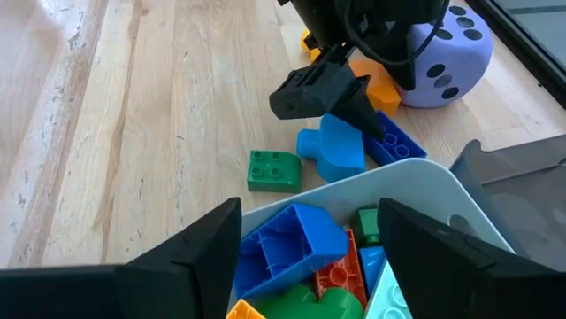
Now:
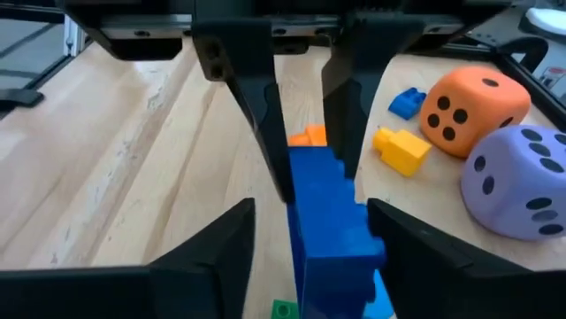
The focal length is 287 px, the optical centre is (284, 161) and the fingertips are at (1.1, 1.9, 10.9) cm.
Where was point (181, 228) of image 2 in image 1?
[135, 152]
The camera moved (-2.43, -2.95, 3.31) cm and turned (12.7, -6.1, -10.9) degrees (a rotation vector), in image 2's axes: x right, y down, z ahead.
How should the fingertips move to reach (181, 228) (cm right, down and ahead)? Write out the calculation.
In image 1: (135, 152)
Lens distortion: small
Corrected for the turn = (135, 152) rotated by (-12.7, 6.1, 10.9) degrees = (169, 190)
Disparity in y = 190 - 228 = -38 px
Pixels from centre = 190 - 161 = 29 px
Depth = (focal length * move down - pixels from centre * move ahead) / disparity = (287 * (-2.95) - 29 * 3.31) / (-38) = (-846.65 - 95.99) / (-38) = -942.64 / (-38) = 24.8 cm
Right of the camera = (x - centre x) * depth / focal length = (181 - 284) * 24.8 / 287 = -8.9 cm
Down from the camera = (y - centre y) * depth / focal length = (228 - 161) * 24.8 / 287 = 5.8 cm
From the fingertips = (right, down, depth) - fingertips = (-8.9, 5.8, 24.8) - (1.1, 1.9, 10.9) = (-10.0, 3.9, 13.9) cm
Between the fingers? no
